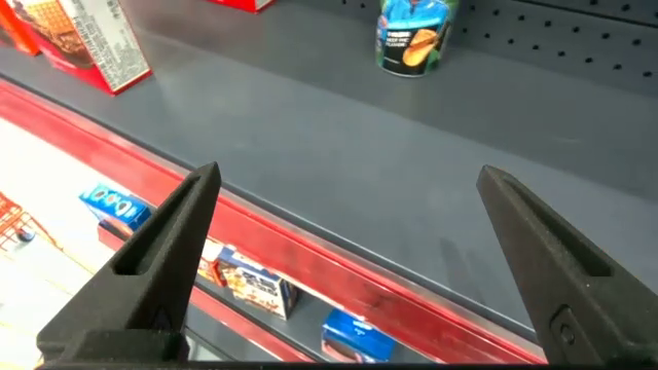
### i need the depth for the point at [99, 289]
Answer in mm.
71 mm.

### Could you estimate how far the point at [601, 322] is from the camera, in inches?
2.7 in.

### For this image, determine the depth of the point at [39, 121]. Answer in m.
0.312 m.

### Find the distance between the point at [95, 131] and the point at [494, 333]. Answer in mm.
339 mm.

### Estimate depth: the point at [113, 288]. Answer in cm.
7.1 cm.

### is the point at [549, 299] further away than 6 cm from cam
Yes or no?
Yes.

